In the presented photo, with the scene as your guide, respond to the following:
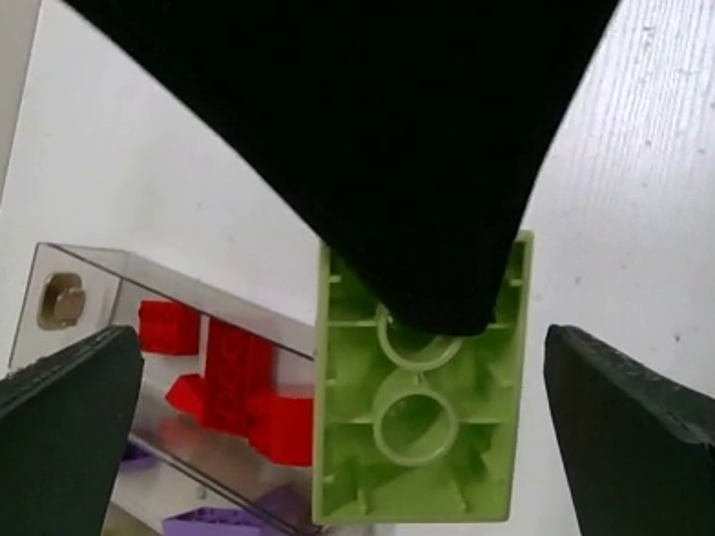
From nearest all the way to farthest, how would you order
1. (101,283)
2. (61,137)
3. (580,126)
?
(580,126), (101,283), (61,137)

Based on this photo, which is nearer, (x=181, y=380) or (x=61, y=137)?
(x=181, y=380)

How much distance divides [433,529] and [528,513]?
50mm

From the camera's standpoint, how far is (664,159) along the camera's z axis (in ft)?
1.012

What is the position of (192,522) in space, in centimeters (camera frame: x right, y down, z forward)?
(-8.2, 12.7, 35.7)

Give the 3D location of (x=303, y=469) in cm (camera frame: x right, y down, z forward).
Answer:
(-3.0, 11.0, 39.2)

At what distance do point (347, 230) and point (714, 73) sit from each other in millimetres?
275

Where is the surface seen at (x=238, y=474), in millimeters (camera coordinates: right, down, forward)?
(-62, 107, 371)

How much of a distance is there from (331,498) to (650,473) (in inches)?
1.94

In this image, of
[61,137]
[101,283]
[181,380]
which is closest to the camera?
[181,380]

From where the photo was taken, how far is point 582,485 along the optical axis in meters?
0.122

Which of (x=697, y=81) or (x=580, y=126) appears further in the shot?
(x=580, y=126)

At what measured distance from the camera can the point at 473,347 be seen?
0.366 feet

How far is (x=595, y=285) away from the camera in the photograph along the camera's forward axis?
0.321 m

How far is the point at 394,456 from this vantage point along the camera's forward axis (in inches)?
4.33

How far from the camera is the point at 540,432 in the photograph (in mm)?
330

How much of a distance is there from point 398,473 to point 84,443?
5.3cm

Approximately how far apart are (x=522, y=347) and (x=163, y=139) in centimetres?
39.3

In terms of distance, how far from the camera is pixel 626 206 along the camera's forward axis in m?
0.316

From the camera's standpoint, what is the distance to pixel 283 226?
40.8 centimetres

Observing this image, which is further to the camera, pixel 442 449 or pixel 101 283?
pixel 101 283

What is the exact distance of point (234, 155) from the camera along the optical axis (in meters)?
0.429

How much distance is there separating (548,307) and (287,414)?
132 millimetres
